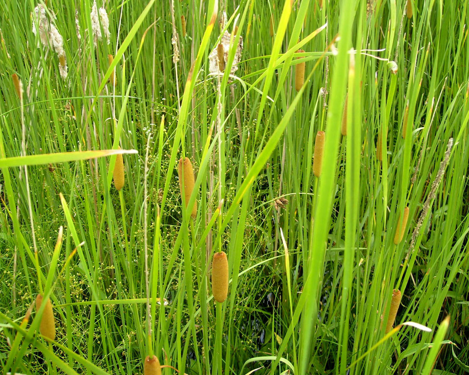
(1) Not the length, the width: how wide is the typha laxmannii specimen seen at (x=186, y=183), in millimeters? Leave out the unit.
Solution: 22
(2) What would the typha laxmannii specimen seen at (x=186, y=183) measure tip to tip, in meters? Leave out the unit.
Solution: 0.085
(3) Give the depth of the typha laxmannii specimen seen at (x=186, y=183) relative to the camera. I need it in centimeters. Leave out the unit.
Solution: 93.9
